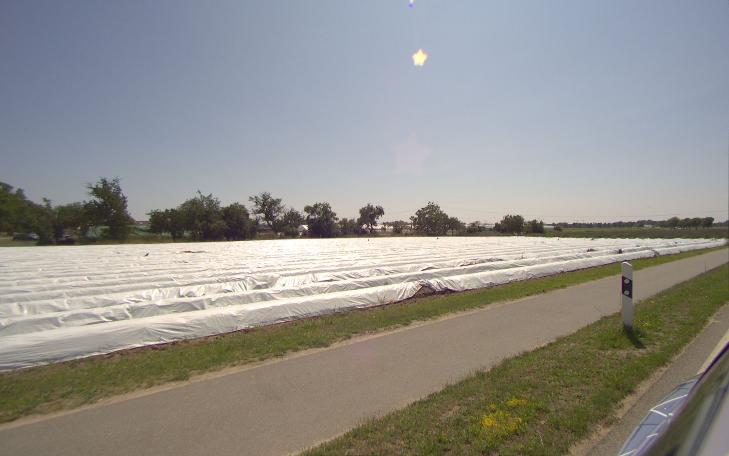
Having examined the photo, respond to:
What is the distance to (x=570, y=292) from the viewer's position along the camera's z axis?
35.9ft

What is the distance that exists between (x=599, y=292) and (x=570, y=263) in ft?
29.3

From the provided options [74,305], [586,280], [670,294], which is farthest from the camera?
[586,280]

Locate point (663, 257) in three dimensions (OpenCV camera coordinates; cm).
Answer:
(1911, 204, 2370)

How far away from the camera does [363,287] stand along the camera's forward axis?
12754 mm

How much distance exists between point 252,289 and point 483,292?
22.7ft

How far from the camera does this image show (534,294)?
10.7 meters

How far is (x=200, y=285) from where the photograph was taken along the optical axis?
12.0 meters

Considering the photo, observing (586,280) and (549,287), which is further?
(586,280)

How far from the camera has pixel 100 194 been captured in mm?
53054

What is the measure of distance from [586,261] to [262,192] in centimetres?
6047

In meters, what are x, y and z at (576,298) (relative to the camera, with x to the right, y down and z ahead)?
(5.61, 1.86, 9.78)

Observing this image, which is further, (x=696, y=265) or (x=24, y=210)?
(x=24, y=210)

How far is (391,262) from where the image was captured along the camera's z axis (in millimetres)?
19800

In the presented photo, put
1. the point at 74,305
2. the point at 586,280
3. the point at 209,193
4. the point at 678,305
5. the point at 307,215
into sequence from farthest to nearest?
1. the point at 307,215
2. the point at 209,193
3. the point at 586,280
4. the point at 74,305
5. the point at 678,305

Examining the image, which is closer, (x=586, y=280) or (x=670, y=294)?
(x=670, y=294)

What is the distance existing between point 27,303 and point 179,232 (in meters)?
55.0

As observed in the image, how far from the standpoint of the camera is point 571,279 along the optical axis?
13639 millimetres

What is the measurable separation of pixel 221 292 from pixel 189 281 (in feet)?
7.43

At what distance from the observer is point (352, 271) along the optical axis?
51.8 feet

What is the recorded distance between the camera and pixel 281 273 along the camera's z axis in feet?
51.7

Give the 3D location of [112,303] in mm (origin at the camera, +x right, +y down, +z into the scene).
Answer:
(-6705, 2072, 10248)

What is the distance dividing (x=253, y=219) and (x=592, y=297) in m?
64.3
